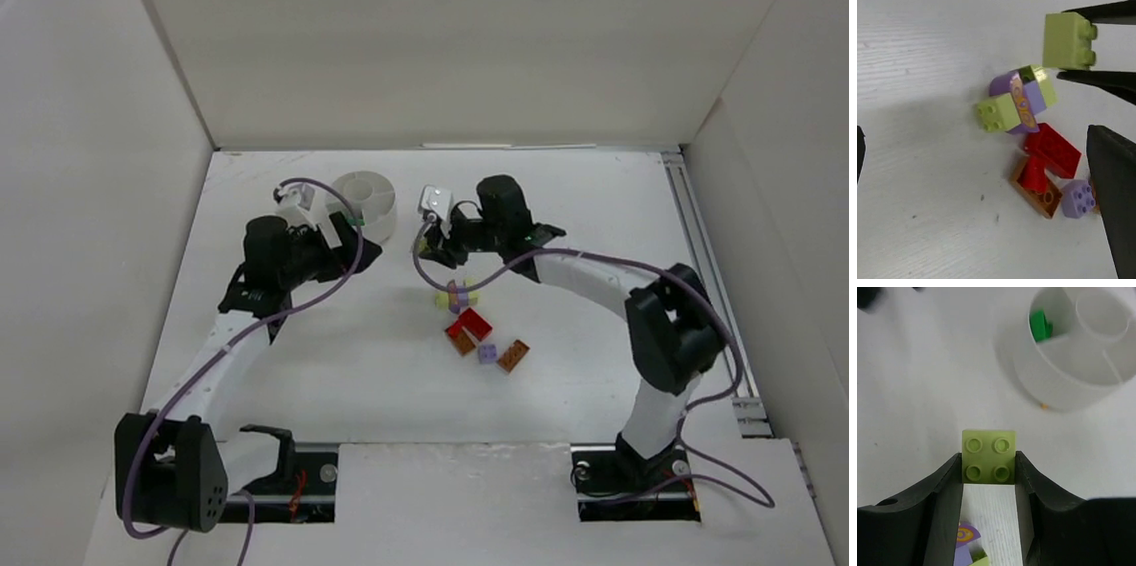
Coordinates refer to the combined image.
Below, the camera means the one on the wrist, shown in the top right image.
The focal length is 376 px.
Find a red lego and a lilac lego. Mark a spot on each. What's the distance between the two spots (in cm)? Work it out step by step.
Red lego: pixel (1055, 150), depth ~ 39.4 cm
Lilac lego: pixel (1076, 196), depth ~ 40.3 cm
Difference in the image plane ~ 5.8 cm
Depth difference = 40.3 - 39.4 = 0.9 cm
Total distance = sqrt(difference in the image plane**2 + depth difference**2) = sqrt(5.8**2 + 0.9**2) = 5.9 cm
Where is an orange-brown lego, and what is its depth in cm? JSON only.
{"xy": [1034, 194], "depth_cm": 38.6}
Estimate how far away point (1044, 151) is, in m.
0.39
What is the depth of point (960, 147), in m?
0.35
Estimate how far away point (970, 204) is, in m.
0.35
